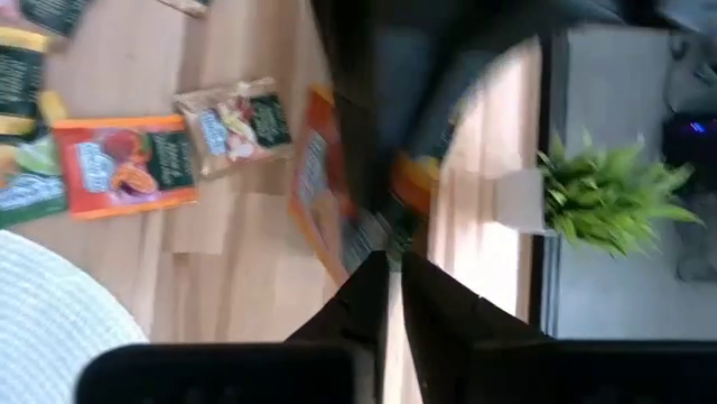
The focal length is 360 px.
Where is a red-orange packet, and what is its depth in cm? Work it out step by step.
Position in the image: (126, 155)
Endpoints: (118, 119), (133, 212)
Size in pixels = √((133 - 118)² + (212 - 119)²) = 94 px
Actual size ≈ 6.4 cm
Depth = focal length × actual size / size in pixels = 360 × 6.4 / 94 = 24.5 cm
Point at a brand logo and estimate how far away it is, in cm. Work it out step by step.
Position in the image: (98, 167)
Endpoints: (93, 143), (102, 192)
Size in pixels = √((102 - 93)² + (192 - 143)²) = 50 px
Actual size ≈ 3.3 cm
Depth = focal length × actual size / size in pixels = 360 × 3.3 / 50 = 23.8 cm
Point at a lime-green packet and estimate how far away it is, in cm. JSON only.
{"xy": [34, 200], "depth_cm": 22.1}
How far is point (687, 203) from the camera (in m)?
2.363
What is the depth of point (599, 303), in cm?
203.5
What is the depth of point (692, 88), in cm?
254.6
